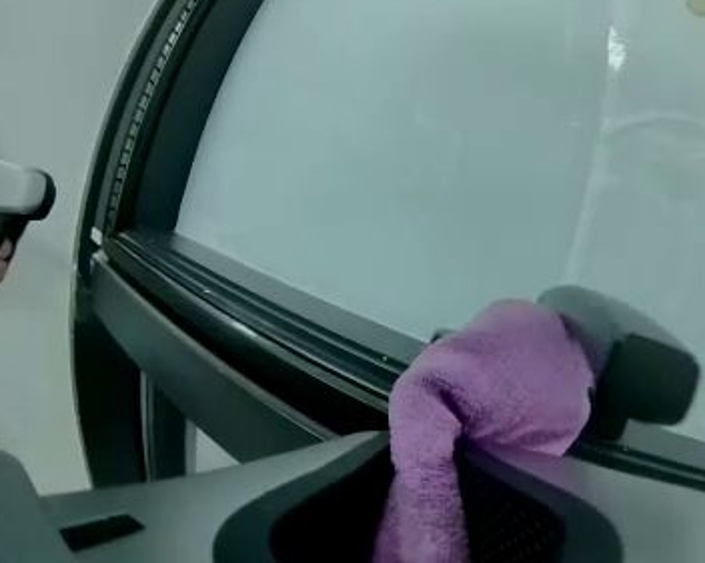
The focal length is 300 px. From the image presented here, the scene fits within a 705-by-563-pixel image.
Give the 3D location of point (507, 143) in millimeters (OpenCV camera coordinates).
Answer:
(102, -98, 179)

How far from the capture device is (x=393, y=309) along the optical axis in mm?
222

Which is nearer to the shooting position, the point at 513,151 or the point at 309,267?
the point at 513,151

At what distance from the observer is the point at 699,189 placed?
10.9 centimetres

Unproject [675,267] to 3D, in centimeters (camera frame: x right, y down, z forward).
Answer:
(19.8, -1.0, 12.0)

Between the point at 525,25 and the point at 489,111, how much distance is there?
0.086m

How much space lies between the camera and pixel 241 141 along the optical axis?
0.314 m

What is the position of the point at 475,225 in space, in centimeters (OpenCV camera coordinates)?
(8.2, -3.9, 19.1)

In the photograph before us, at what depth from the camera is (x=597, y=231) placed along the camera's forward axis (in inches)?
5.84

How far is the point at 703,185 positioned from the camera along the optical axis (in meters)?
0.107

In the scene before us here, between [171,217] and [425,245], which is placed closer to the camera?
[425,245]

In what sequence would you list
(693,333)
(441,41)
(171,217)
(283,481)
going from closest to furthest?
(283,481) → (693,333) → (441,41) → (171,217)

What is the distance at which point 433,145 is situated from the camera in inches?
8.14

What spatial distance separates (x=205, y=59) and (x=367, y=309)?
349 mm

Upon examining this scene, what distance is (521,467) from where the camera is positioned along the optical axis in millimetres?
68

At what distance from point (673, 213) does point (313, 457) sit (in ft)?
0.776

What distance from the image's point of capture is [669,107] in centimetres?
11.6

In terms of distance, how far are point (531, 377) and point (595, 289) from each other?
11.1 cm

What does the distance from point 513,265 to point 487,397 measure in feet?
0.383

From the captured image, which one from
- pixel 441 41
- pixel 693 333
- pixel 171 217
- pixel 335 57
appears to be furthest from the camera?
pixel 171 217

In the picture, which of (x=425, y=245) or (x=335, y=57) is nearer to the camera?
(x=425, y=245)

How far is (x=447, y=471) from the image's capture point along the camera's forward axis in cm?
8.4

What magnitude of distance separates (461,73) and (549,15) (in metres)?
0.090
